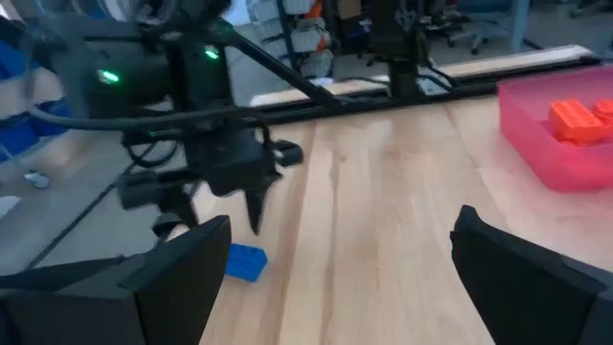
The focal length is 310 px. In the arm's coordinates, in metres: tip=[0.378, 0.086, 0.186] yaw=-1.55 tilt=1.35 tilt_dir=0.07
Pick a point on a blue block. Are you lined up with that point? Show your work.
Blue block: pixel (247, 259)
Going straight down, the gripper lands: below the picture
Error right in the picture ≈ -0.118 m
Error up in the picture ≈ 0.146 m
Picture right, in the arm's axes = (cos(yaw), sin(yaw)) = (cos(-1.55), sin(-1.55)) = (0.021, -1.000)
Picture up, in the arm's axes = (-sin(yaw), cos(yaw)) = (1.000, 0.021)
Move = error right * picture right + error up * picture up = -0.118 * (0.021, -1.000) + 0.146 * (1.000, 0.021) = (0.144, 0.121) m
Target = tip + move = (0.378, 0.086) + (0.144, 0.121) = (0.522, 0.207) m
Length of the move = sqrt(0.144^2 + 0.121^2) = 0.188 m
Lined up (within 0.02 m)? 0.188 >= 0.02, so no
